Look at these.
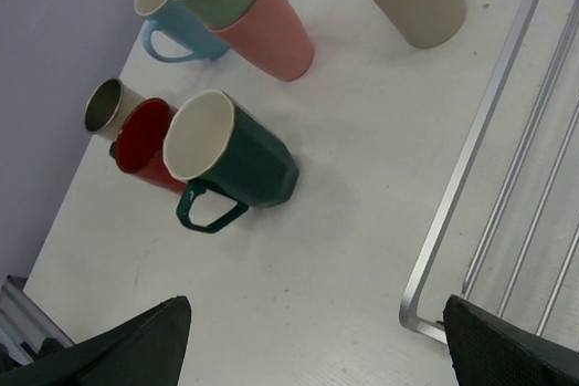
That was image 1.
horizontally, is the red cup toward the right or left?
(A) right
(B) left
B

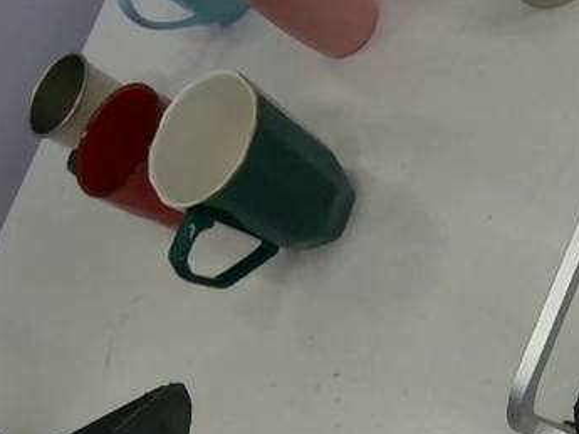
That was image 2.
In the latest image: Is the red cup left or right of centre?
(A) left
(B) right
A

